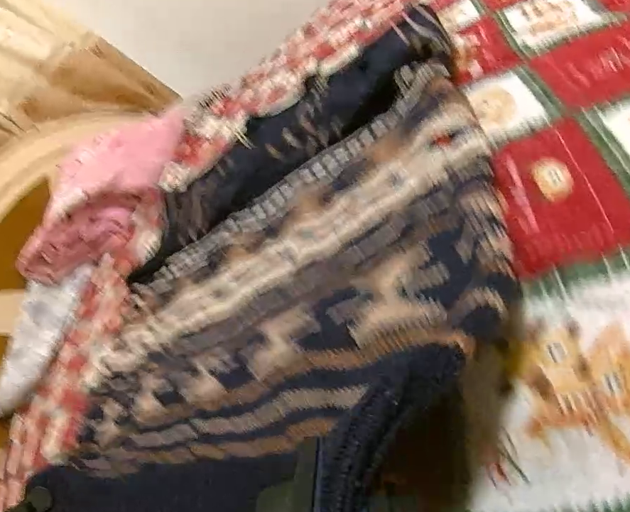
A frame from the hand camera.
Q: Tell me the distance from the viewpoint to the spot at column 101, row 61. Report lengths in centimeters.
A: 173.0 cm
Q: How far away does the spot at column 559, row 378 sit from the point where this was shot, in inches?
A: 4.6 in
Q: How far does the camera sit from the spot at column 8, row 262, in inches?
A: 44.7 in
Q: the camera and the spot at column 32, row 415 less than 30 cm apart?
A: no
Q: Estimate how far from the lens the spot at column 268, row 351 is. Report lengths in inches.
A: 9.4 in
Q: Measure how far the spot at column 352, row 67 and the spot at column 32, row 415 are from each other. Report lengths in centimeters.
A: 86.7 cm
